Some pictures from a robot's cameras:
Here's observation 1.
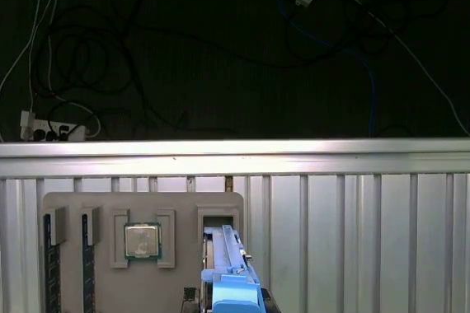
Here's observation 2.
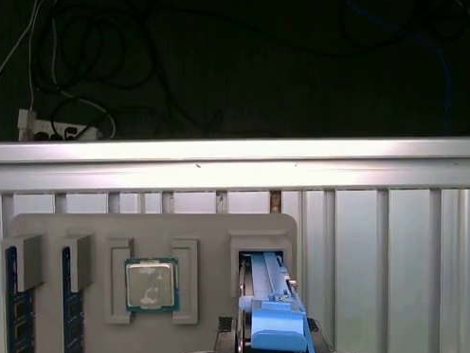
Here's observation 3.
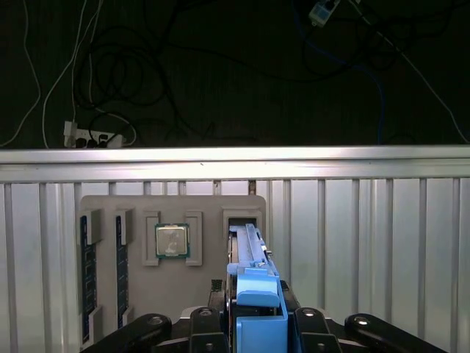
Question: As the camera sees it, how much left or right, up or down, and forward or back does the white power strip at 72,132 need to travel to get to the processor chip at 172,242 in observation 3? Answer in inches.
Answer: right 22.9 inches / down 10.1 inches / back 32.9 inches

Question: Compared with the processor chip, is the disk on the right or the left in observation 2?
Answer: right

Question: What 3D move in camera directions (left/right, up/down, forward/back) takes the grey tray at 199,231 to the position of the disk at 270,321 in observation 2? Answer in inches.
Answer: right 1.6 inches / down 0.5 inches / back 5.7 inches

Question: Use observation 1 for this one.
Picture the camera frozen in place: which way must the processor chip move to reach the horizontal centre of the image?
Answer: right

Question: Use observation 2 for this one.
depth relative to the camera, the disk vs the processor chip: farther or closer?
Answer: closer

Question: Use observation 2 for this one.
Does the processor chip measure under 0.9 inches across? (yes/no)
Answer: no

